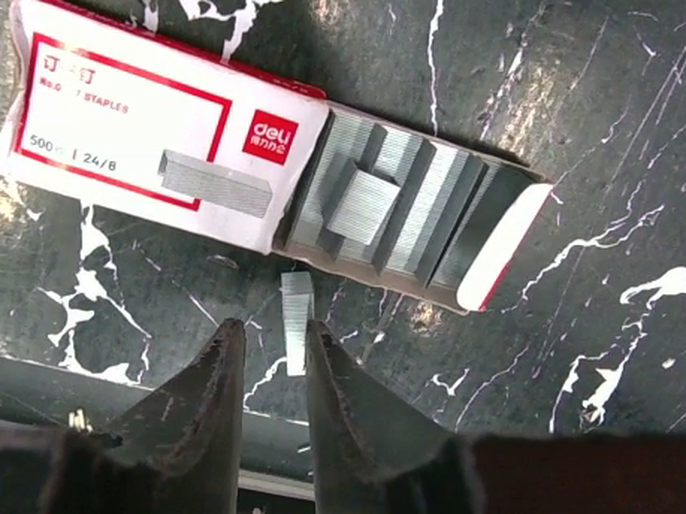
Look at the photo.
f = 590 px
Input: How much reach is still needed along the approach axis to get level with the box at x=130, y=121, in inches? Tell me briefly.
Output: Roughly 0.9in ahead of the tips.
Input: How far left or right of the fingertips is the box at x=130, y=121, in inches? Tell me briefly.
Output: Estimate: 1.2in to the left.
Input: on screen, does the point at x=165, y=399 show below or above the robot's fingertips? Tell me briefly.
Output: The point at x=165, y=399 appears below the robot's fingertips in the picture.
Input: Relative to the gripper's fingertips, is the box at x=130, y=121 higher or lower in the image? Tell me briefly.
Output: The box at x=130, y=121 is higher in the image.
